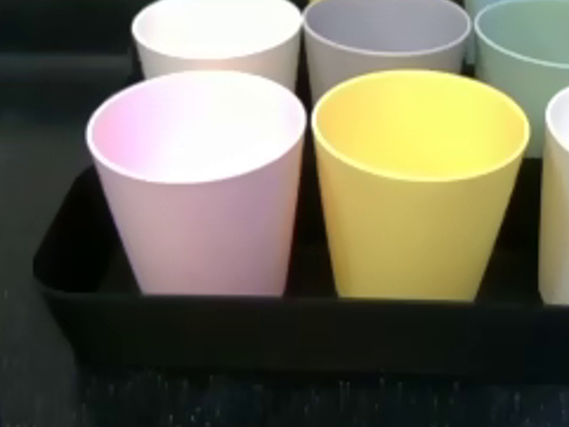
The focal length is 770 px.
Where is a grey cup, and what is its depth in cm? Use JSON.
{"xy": [374, 29], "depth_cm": 40.3}
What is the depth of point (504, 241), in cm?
35.4
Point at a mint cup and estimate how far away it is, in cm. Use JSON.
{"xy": [558, 41], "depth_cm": 39.4}
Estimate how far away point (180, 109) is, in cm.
29.7
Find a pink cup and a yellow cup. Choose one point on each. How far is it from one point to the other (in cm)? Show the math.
Pink cup: pixel (197, 133), depth: about 30.4 cm
Yellow cup: pixel (421, 130), depth: about 31.8 cm
Gap across the image: about 9.1 cm
Depth gap = 31.8 - 30.4 = 1.4 cm
Distance = sqrt(gap across the image^2 + depth gap^2) = sqrt(9.1^2 + 1.4^2) = 9.2 cm
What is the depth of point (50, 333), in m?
0.310
